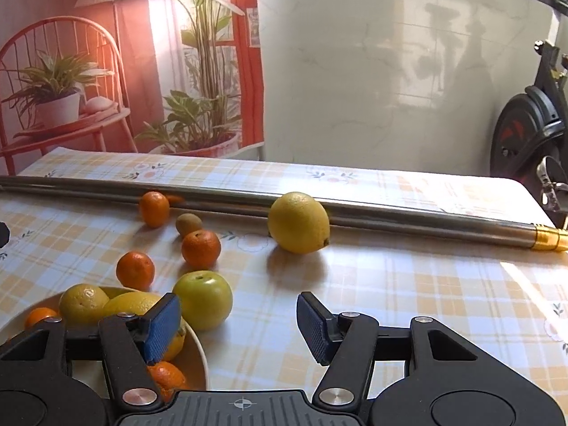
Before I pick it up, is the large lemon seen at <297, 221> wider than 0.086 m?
no
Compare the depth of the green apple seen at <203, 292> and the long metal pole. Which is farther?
The long metal pole is more distant.
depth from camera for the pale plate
0.211 m from the camera.
